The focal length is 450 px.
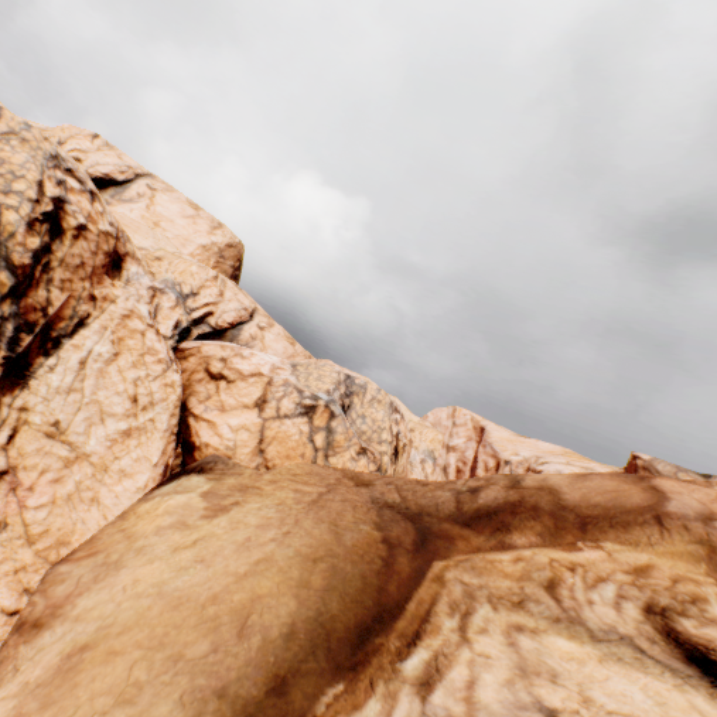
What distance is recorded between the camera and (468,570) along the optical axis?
4.65 meters

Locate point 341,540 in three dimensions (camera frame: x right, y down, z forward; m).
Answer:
(-0.16, 1.69, 4.21)

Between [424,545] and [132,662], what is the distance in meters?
2.96

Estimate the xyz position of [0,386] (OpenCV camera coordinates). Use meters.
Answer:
(-16.40, 1.31, 20.79)

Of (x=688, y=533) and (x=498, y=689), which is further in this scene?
(x=688, y=533)

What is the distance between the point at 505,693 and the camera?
304 centimetres

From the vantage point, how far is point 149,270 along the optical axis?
31915 millimetres

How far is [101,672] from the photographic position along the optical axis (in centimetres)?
258

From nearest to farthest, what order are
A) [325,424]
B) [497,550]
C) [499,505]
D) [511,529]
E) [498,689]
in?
[498,689] → [497,550] → [511,529] → [499,505] → [325,424]

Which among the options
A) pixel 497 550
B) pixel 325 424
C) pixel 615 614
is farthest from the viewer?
pixel 325 424

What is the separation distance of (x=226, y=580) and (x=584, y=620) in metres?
3.23

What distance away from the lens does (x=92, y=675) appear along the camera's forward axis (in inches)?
101

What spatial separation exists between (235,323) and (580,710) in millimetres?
35966

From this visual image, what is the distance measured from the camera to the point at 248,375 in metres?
33.7

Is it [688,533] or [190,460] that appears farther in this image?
[190,460]

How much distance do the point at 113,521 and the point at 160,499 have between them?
0.44 m

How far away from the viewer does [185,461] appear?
1196 inches

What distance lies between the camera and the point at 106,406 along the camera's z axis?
25726 millimetres

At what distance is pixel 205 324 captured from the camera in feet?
113

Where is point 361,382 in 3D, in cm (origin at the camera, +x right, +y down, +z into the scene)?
(25, 210, 3924)

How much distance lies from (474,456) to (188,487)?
46.3m

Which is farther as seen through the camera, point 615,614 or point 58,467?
point 58,467

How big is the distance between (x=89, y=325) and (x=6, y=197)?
7.43 meters
